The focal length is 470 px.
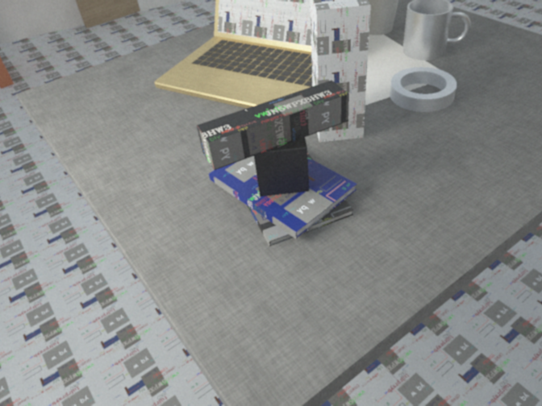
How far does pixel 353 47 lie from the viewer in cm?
62.1

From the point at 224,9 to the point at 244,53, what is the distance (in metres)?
0.125

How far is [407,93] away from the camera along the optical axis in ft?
2.494

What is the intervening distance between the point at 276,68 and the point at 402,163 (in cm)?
34.4

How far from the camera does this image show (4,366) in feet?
4.559

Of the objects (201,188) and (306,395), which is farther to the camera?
(201,188)

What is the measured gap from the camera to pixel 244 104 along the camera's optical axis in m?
0.807

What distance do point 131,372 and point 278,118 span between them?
1066 millimetres

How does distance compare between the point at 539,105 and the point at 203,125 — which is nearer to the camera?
the point at 203,125

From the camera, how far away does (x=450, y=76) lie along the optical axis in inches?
30.91

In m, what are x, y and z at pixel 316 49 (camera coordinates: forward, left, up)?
(0.627, -0.061, 0.207)

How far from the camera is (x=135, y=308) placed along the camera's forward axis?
1498mm

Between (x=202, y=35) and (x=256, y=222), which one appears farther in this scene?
(x=202, y=35)

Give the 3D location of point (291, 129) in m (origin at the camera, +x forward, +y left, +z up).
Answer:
(0.562, -0.025, 0.089)

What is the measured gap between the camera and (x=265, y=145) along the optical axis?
0.559 meters

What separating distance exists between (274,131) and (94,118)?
0.431m

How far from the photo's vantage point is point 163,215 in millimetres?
637
